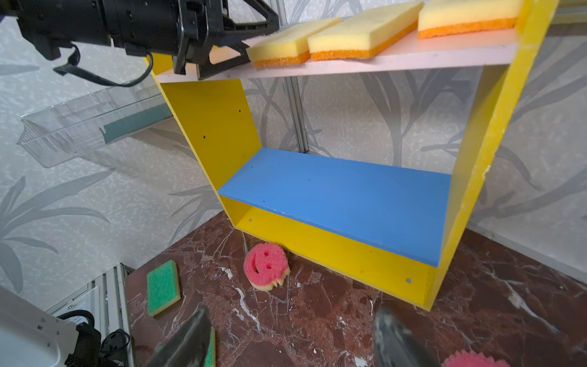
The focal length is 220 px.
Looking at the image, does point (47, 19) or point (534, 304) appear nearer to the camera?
point (47, 19)

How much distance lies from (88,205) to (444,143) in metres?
0.882

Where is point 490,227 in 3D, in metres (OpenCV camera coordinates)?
(0.448, 0.095, 0.510)

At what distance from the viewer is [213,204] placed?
0.783 meters

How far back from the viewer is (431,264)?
1.085ft

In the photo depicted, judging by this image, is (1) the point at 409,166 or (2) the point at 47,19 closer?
(2) the point at 47,19

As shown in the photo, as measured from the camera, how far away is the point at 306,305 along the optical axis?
456 millimetres

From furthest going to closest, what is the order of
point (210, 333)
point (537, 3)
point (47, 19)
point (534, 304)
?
point (534, 304), point (47, 19), point (537, 3), point (210, 333)

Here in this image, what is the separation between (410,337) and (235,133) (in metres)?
0.579

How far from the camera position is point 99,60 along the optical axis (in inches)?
18.98

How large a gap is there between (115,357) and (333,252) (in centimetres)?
50.6

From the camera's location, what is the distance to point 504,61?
0.169 m

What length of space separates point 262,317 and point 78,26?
485mm

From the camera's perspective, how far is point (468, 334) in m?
0.370

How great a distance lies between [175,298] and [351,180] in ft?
1.593

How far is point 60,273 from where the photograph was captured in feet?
1.873

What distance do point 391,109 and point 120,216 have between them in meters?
0.781

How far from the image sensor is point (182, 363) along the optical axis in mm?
64

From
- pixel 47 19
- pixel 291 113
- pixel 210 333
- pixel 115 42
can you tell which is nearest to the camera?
pixel 210 333

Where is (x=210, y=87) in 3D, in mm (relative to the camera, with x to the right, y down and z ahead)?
(-188, -202, 501)

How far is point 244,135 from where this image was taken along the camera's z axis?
623mm

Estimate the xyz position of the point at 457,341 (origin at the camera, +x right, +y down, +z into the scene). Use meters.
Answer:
(0.272, 0.246, 0.366)

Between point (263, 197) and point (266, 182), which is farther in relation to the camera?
point (266, 182)
